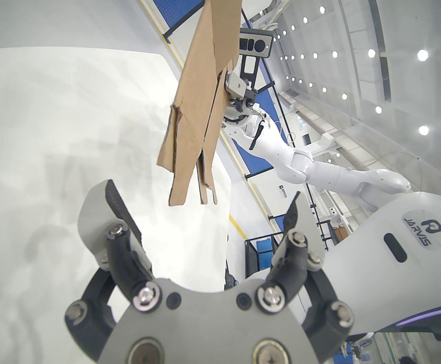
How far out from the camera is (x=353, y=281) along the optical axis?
0.37 metres

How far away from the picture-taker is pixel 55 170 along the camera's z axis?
183mm

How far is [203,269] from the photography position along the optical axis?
38.5cm

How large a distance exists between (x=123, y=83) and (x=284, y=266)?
1.423ft

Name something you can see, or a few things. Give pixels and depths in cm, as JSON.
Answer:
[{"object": "carton", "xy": [196, 112], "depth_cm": 13.4}]

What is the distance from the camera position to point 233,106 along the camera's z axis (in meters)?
0.27

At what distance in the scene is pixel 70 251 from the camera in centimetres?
17.1

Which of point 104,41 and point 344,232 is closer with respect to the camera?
point 104,41

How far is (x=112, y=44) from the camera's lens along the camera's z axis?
4.358ft

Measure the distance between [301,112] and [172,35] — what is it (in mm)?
4831

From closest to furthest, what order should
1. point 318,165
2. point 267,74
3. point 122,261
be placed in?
1. point 122,261
2. point 318,165
3. point 267,74

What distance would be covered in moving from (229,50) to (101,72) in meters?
0.28

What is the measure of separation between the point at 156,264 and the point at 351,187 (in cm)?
64.8

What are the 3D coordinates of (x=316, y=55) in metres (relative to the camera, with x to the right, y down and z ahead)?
(3.035, -3.723, 4.442)

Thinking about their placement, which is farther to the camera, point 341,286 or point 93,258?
point 341,286

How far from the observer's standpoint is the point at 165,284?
2.44 inches

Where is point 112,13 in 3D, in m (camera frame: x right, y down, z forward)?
(-0.967, -1.681, 1.455)

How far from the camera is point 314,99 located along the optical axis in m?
5.42
